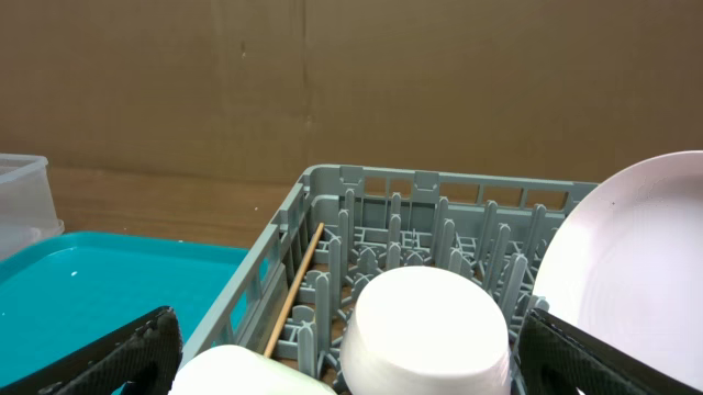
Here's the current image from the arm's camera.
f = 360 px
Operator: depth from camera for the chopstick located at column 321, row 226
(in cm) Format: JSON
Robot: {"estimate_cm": 45.5}
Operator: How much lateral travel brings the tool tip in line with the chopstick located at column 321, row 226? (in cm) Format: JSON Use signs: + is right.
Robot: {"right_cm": -3.7}
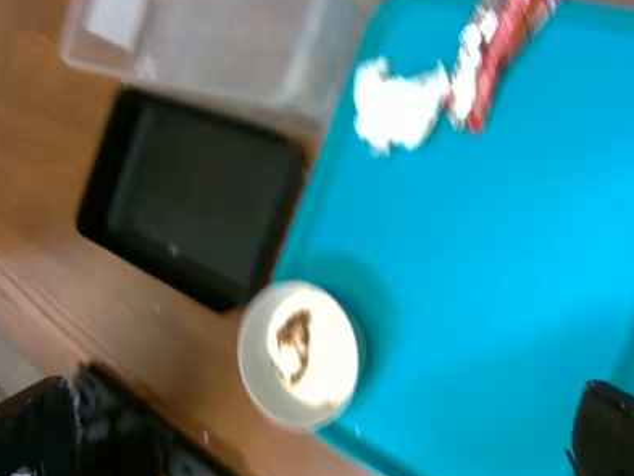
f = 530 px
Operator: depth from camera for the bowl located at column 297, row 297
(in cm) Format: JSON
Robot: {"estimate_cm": 48.2}
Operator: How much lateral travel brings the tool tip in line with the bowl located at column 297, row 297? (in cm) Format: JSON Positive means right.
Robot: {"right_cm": -2.6}
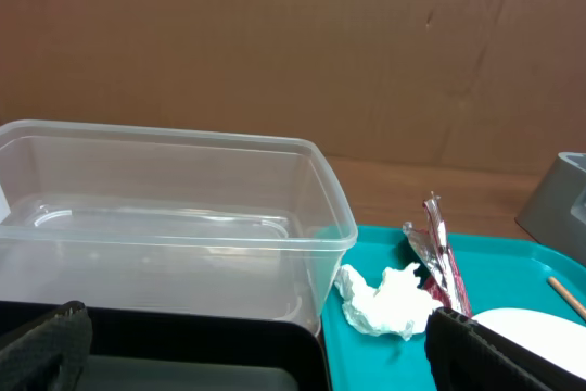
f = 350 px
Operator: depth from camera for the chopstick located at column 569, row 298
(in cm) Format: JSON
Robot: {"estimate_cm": 35.0}
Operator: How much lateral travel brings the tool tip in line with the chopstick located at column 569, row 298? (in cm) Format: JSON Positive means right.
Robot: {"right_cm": 31.0}
